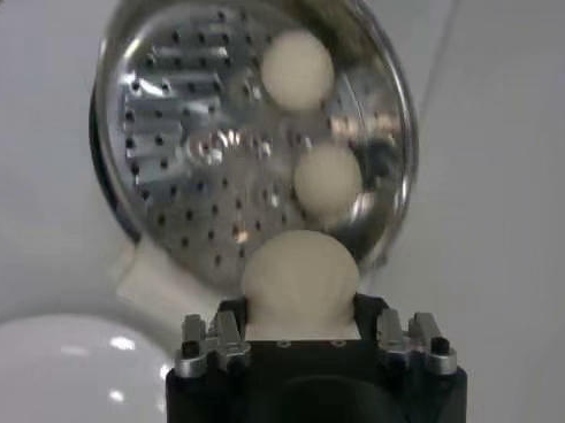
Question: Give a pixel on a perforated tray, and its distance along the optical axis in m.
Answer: (190, 138), 0.35m

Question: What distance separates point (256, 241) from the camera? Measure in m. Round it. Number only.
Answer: 0.37

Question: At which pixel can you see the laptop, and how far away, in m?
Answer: Not in the image.

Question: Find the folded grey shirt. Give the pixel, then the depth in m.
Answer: No folded grey shirt in view.

